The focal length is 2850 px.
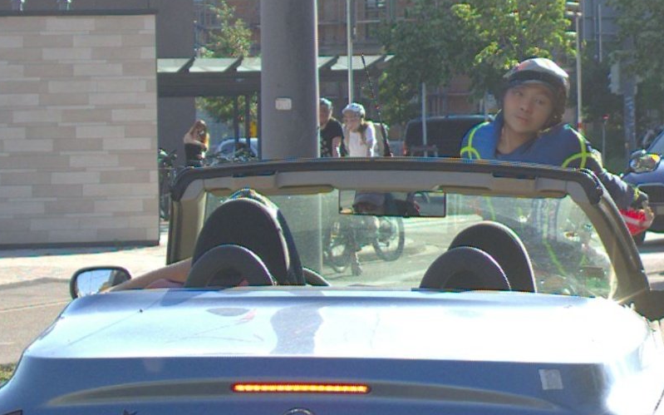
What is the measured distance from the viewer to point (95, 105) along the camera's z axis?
34.7 m

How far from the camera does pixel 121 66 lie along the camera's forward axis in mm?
34791

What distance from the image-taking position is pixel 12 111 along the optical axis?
34.6 meters

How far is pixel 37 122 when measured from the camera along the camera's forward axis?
3465 centimetres
